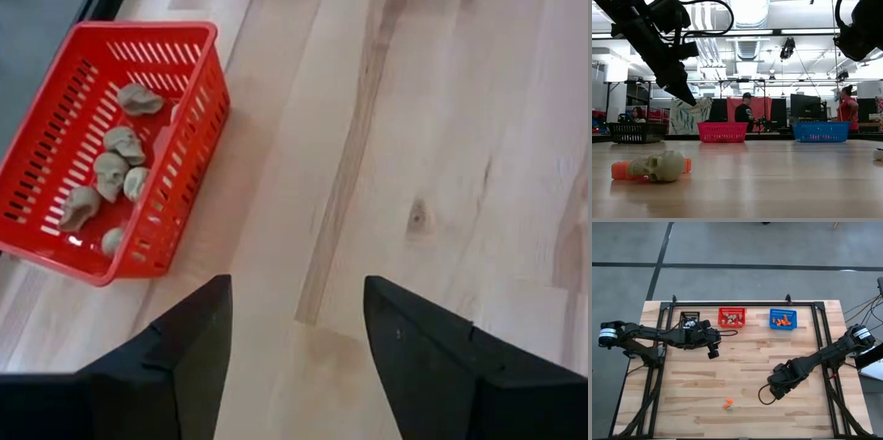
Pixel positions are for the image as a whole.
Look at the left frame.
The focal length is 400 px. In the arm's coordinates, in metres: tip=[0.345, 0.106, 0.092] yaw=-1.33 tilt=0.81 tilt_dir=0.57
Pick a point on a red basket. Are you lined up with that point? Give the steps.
Red basket: pixel (40, 230)
Going straight down, the gripper lands at: (348, 337)
Offset right in the image ≈ -0.188 m
Offset up in the image ≈ 0.071 m
Image right, in the arm's axes = (cos(yaw), sin(yaw)) = (cos(-1.33), sin(-1.33)) = (0.238, -0.971)
Image up, in the arm's axes = (-sin(yaw), cos(yaw)) = (0.971, 0.238)
Move = offset right * image right + offset up * image up = -0.188 * (0.238, -0.971) + 0.071 * (0.971, 0.238) = (0.024, 0.199) m
Target = tip + move = (0.345, 0.106) + (0.024, 0.199) = (0.369, 0.305) m
Length of the move = sqrt(0.024^2 + 0.199^2) = 0.200 m
Lined up (within 0.02 m)? 0.200 >= 0.02, so no
